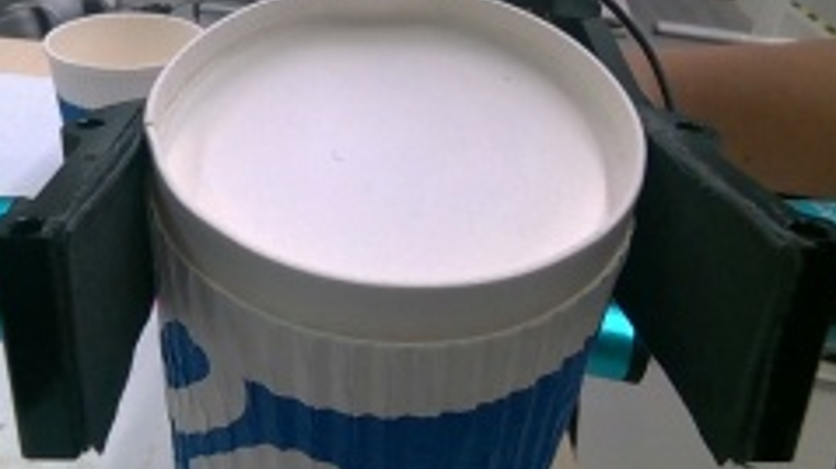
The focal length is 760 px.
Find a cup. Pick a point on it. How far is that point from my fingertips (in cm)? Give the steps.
Where the fingertips would meet: pixel (376, 196), depth ≈ 11.4 cm
Cup: pixel (397, 134), depth ≈ 9.1 cm
Forward = object depth - fingertip depth = 9.1 - 11.4 = -2.3 cm
Right of the fingertips ≈ 0.1 cm
Down from the fingertips ≈ -0.9 cm
Total distance = √(forward² + right² + down²) = √((-2.3)² + 0.1² + (-0.9)²) = 2.5 cm
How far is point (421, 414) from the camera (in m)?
0.076
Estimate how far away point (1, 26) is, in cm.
186.8
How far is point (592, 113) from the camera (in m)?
0.092
